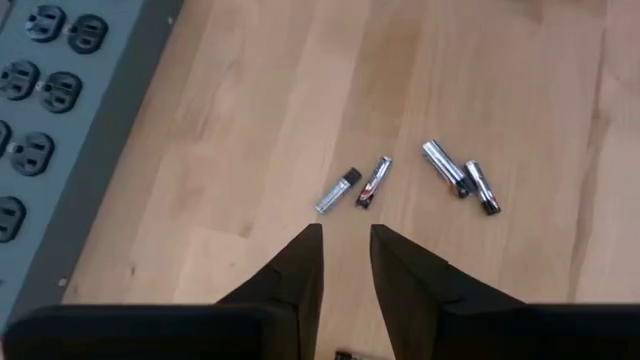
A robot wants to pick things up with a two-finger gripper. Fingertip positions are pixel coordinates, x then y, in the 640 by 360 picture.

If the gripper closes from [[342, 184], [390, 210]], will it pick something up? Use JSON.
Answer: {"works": true}

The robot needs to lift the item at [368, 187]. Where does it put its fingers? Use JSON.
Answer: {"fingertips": [[353, 216], [395, 152]]}

